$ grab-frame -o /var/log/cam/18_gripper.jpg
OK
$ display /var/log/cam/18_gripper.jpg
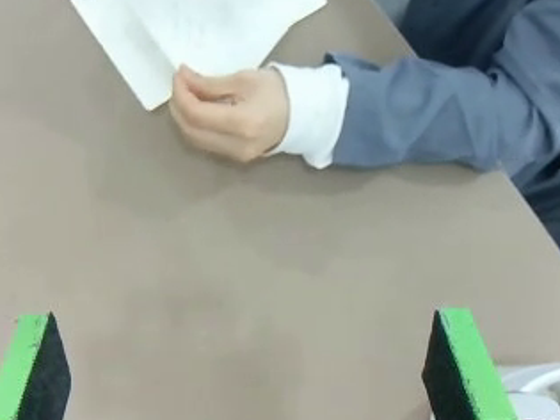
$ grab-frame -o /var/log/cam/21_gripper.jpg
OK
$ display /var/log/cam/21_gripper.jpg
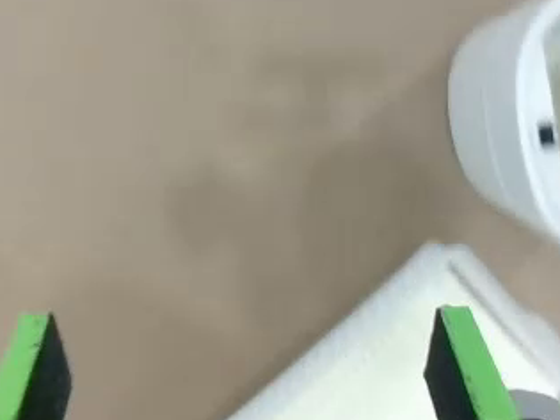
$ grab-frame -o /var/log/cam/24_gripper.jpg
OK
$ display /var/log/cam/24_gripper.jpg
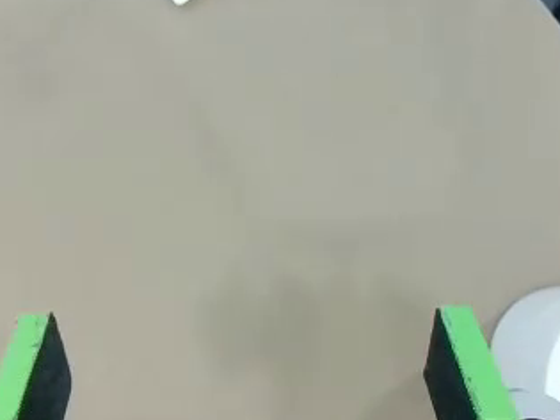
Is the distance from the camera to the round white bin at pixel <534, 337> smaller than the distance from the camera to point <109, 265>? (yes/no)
Yes

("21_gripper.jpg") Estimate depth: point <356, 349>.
0.423m

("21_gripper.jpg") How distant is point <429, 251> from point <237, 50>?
0.180m

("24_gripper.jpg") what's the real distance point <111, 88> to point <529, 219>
0.350m

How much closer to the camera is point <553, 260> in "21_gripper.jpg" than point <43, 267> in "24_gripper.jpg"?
0.076m

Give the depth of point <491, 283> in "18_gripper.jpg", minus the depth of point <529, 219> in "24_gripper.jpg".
0.098m

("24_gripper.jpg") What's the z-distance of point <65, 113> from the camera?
0.512m

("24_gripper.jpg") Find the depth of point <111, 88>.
0.511m

